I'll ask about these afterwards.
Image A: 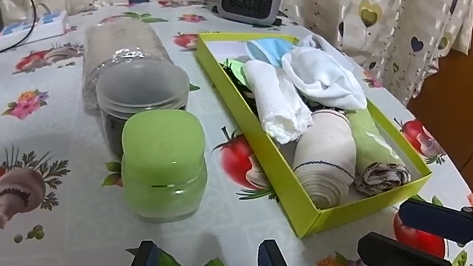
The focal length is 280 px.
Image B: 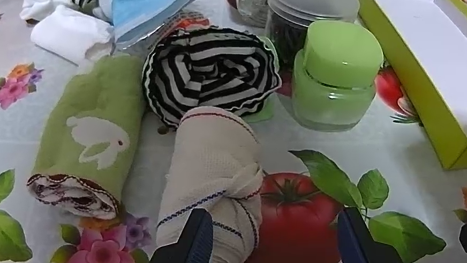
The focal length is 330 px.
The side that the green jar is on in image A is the left.
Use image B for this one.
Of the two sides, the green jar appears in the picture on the right.
